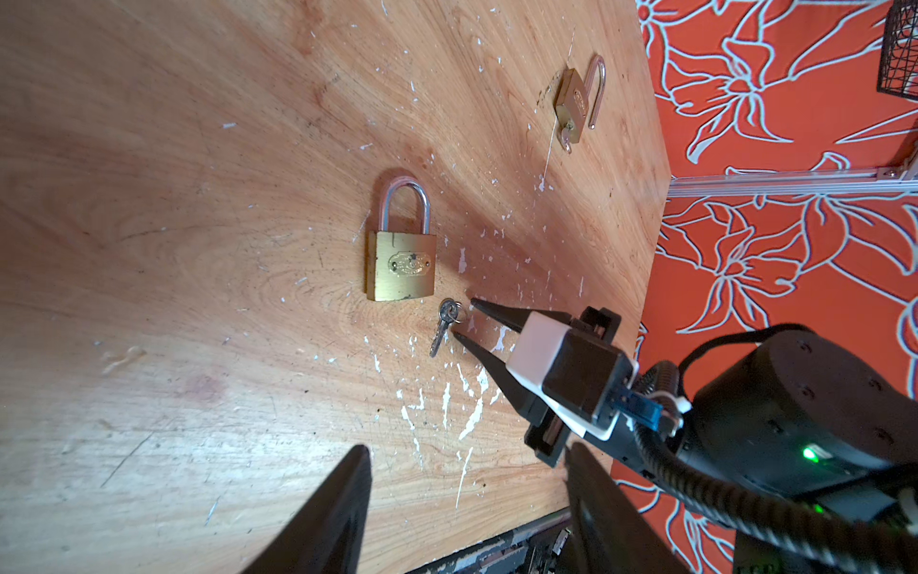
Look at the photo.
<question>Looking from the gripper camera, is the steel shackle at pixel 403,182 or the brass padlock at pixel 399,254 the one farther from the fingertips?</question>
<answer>The steel shackle.</answer>
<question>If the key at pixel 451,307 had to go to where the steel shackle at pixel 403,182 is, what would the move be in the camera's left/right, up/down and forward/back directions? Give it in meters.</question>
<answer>0.027 meters to the left, 0.078 meters up, 0.061 meters back.</answer>
